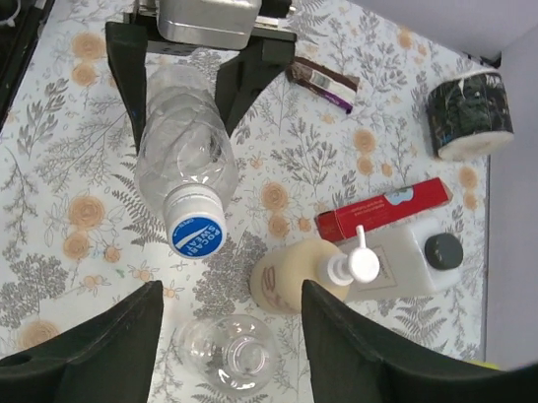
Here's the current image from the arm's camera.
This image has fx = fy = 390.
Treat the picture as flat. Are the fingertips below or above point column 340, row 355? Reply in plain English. The fingertips appear above point column 340, row 355 in the picture.
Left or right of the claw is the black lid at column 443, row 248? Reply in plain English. To bring the tool in line with the black lid at column 443, row 248, nudge it right.
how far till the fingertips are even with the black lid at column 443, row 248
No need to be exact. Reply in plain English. Ignoring sideways offset, the black lid at column 443, row 248 is ahead of the fingertips along the gripper's axis by 0.15 metres.
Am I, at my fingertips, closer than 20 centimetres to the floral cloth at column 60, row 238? no
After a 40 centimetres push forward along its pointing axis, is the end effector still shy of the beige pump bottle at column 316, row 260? no
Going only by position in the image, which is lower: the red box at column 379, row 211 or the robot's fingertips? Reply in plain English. The robot's fingertips are lower in the image.
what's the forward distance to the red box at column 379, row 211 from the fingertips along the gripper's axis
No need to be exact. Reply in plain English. Measured along the approach axis, the fingertips are short of the red box at column 379, row 211 by 0.28 metres.
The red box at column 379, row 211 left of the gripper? no
